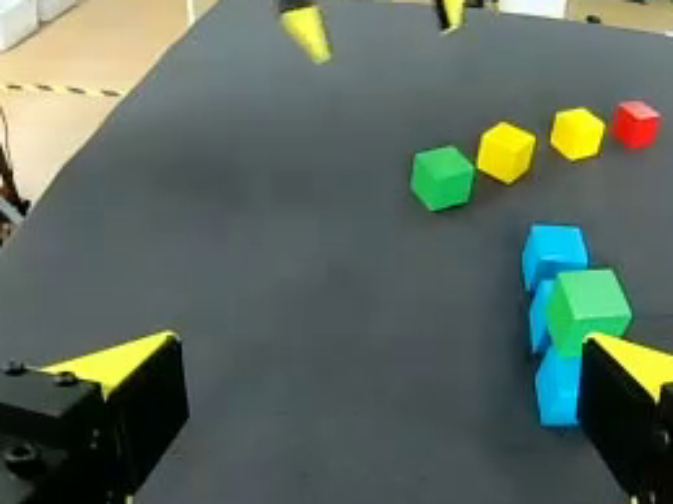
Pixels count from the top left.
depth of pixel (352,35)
59.0 centimetres

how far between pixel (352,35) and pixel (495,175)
29.1 centimetres

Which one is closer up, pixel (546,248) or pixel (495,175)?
pixel (546,248)

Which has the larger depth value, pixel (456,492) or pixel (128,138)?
pixel (128,138)

